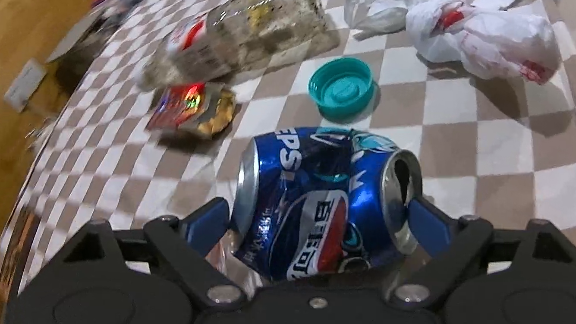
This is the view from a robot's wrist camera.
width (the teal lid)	48 mm.
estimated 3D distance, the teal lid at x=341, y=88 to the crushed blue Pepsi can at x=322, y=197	141 mm.
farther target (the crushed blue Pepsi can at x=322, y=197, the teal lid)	The teal lid.
